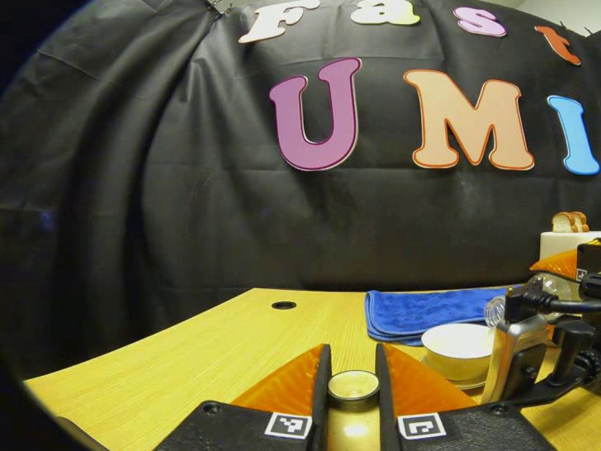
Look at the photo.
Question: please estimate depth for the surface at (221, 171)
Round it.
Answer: 69 centimeters.

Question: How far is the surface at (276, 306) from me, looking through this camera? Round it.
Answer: 53 centimeters.

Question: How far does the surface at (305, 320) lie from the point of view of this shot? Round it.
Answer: 44 centimeters.

